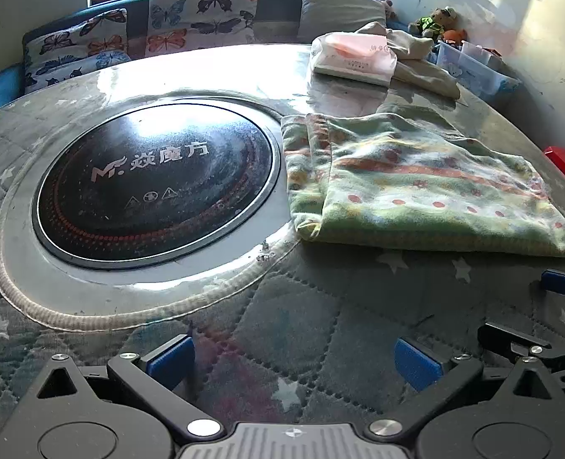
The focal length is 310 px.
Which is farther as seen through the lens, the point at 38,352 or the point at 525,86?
the point at 525,86

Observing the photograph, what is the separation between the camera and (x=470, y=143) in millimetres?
309

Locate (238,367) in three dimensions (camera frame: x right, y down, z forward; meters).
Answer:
(-0.024, 0.071, 0.151)

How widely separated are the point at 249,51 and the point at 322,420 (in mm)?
553

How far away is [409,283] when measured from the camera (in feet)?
0.642

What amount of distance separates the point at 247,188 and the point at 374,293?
0.127 m

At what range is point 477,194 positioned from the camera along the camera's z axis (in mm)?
243

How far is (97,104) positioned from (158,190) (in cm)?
23.0

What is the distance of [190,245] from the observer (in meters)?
0.205

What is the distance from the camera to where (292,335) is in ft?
0.544

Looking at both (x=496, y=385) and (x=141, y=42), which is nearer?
(x=496, y=385)

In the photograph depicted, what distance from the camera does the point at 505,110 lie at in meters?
1.319

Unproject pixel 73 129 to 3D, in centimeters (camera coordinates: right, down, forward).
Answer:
(-25.3, -12.8, 30.3)

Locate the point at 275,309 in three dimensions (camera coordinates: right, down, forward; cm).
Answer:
(-0.4, 4.6, 17.5)

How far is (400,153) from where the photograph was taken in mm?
261

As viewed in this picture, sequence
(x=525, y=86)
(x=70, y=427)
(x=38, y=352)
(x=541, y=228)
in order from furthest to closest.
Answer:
(x=525, y=86)
(x=541, y=228)
(x=38, y=352)
(x=70, y=427)

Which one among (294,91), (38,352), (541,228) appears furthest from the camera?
(294,91)

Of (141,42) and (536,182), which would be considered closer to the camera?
(536,182)

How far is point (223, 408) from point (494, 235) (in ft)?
0.745

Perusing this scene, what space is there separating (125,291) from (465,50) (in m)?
1.776

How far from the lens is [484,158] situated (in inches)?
11.77

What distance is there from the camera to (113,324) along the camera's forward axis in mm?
158

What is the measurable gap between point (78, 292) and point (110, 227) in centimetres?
5.9
